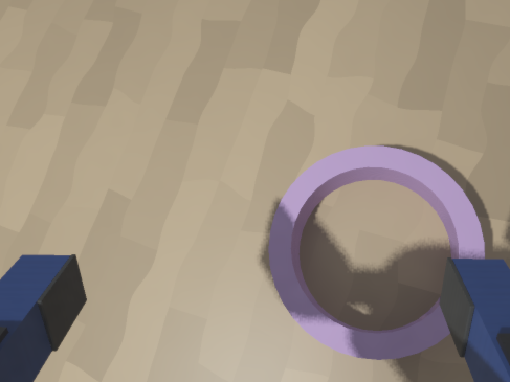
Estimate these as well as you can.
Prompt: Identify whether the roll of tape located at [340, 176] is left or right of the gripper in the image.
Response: right

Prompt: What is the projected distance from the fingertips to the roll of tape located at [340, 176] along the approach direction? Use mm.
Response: 112

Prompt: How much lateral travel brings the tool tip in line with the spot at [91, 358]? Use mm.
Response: 100 left

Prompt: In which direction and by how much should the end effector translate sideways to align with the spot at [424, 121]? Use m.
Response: 0.077 right

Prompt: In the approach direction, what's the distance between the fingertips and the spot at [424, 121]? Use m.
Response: 0.143

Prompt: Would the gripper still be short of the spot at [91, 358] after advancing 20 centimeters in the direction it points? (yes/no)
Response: no

